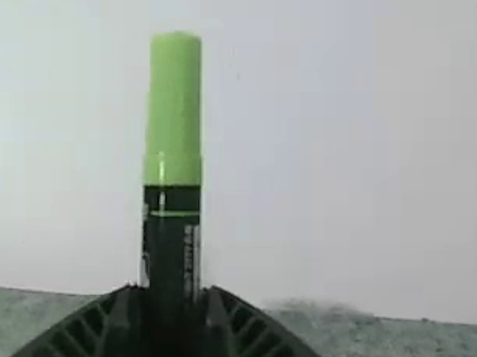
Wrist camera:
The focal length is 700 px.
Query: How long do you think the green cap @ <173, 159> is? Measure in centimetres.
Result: approximately 2.9 centimetres
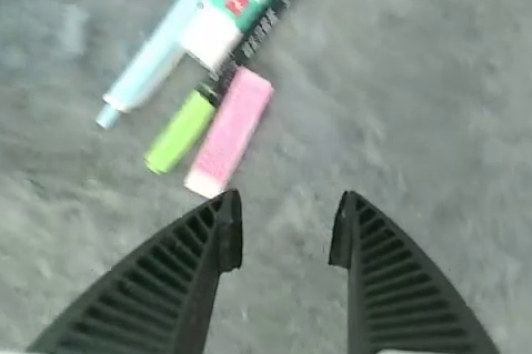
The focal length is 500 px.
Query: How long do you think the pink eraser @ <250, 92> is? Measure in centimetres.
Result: approximately 5.9 centimetres
